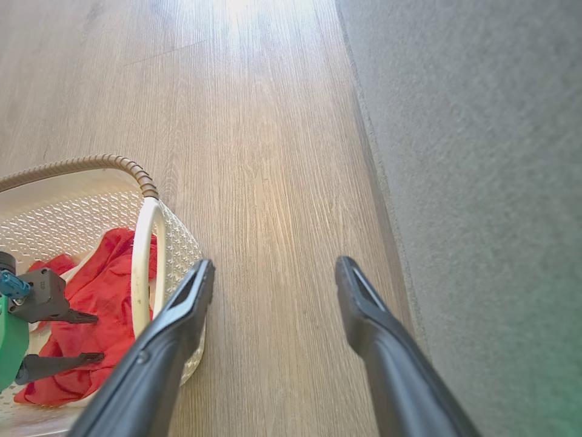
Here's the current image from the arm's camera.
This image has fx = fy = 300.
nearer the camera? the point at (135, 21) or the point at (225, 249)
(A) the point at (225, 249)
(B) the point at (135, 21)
A
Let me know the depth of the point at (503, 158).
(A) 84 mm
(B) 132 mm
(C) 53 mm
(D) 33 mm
A
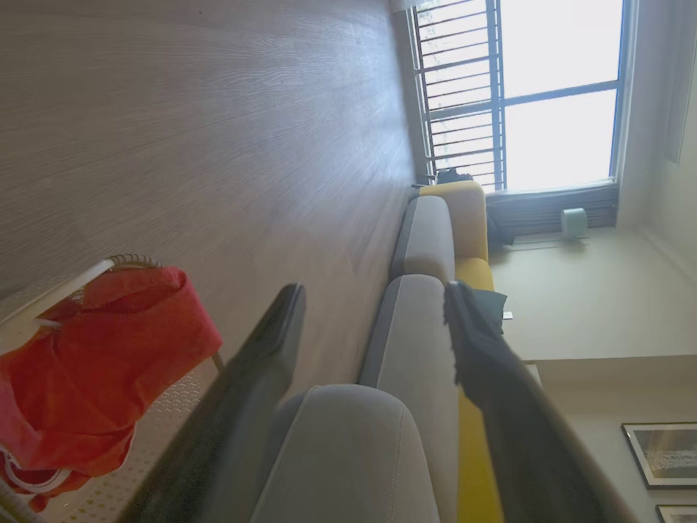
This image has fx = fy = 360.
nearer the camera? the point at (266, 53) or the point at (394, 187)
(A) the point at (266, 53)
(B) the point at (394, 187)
A
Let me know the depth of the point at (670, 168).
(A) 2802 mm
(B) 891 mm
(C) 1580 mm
A
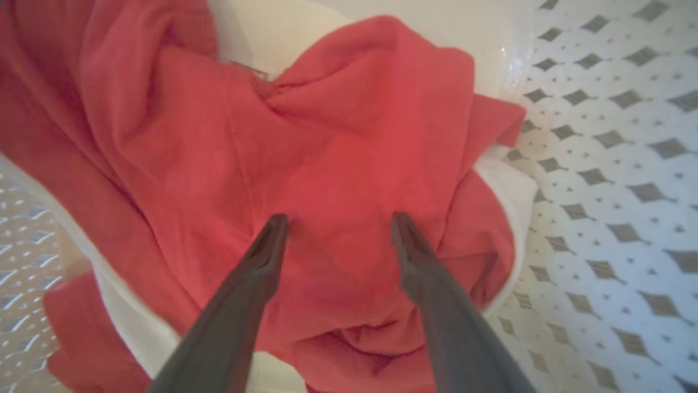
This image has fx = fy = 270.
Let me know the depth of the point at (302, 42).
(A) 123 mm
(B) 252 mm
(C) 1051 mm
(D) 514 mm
A
